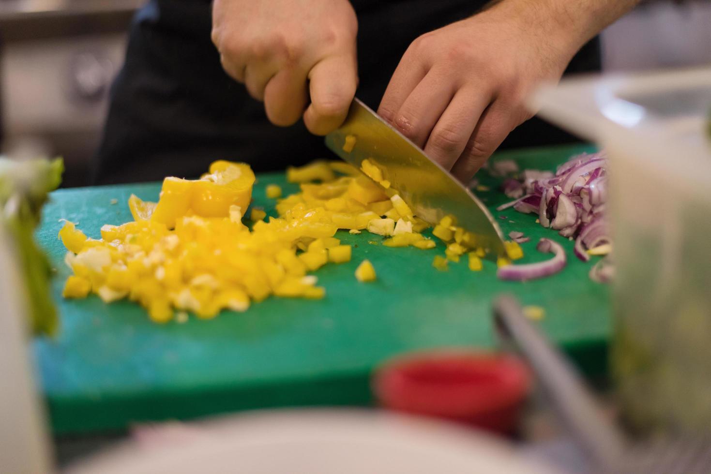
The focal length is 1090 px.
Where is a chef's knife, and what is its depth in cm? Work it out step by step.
Position in the image: (414, 175)
Endpoints: (344, 122), (503, 247)
Apparent size = sqrt((503 - 344)**2 + (247 - 122)**2) = 202 px
Real size ~ 15.8 cm
Depth = focal length * real size / apparent size = 1090 * 15.8 / 202 = 85.3 cm
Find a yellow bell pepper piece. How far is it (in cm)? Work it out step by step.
Position in the image: (310, 172)
Endpoints: (286, 175), (333, 171)
Apparent size = sqrt((333 - 286)**2 + (175 - 171)**2) = 47 px
Real size ~ 4.3 cm
Depth = focal length * real size / apparent size = 1090 * 4.3 / 47 = 99.7 cm
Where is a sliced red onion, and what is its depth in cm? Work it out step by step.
Position in the image: (536, 266)
Endpoints: (501, 278), (565, 251)
Apparent size = sqrt((565 - 501)**2 + (278 - 251)**2) = 69 px
Real size ~ 4.9 cm
Depth = focal length * real size / apparent size = 1090 * 4.9 / 69 = 77.4 cm
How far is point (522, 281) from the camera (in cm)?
76.3
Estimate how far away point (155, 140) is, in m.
1.142
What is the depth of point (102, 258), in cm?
76.3
